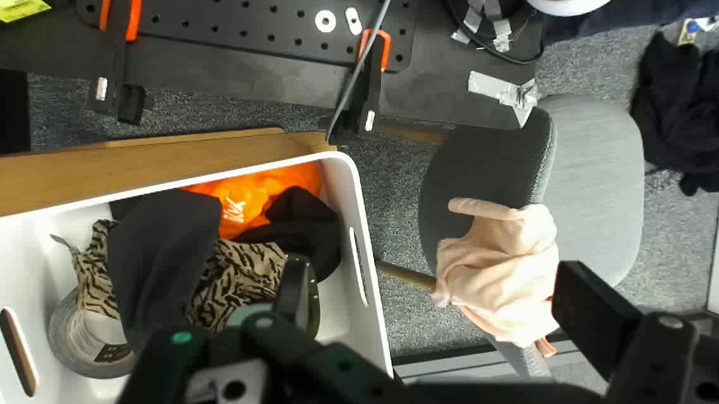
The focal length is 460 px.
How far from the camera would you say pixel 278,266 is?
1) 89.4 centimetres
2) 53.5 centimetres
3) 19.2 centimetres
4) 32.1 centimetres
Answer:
2)
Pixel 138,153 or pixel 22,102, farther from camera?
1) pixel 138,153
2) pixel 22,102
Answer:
2)
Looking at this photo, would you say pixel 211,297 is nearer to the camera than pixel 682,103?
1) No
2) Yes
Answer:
2)
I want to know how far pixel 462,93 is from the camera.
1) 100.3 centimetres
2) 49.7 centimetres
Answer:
2)
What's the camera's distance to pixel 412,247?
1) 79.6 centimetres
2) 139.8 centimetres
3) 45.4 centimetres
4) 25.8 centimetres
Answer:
2)
